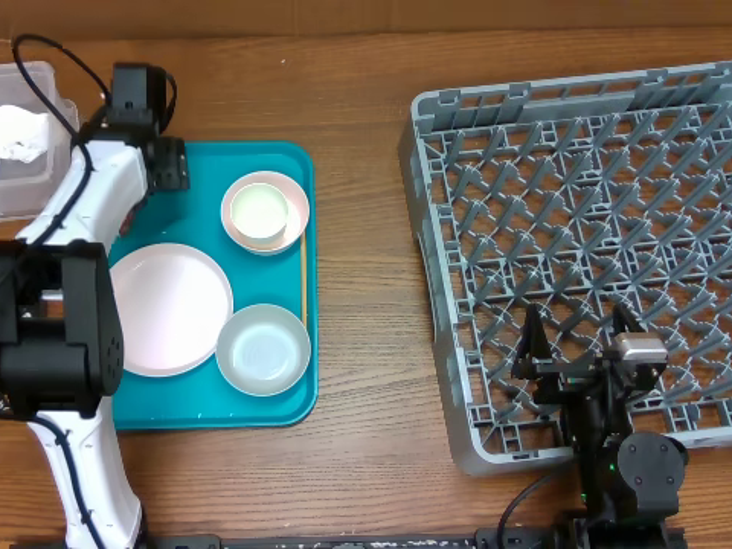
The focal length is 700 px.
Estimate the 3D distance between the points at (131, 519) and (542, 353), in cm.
43.6
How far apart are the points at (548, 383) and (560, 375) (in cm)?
1.7
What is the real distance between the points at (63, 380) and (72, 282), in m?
0.077
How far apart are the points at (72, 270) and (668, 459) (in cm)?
51.0
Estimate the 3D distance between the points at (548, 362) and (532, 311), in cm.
6.6
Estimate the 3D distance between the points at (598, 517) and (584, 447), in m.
0.069
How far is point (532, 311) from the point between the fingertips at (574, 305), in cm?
5.2
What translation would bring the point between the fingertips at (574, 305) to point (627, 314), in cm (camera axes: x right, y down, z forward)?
4.9, 0.9, -1.9
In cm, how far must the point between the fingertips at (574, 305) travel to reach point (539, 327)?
6.0
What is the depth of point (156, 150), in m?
0.707
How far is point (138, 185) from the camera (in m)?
0.672
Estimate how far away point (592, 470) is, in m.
0.664
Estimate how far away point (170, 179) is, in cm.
88.0
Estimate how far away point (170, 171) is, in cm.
87.9
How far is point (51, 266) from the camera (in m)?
0.540
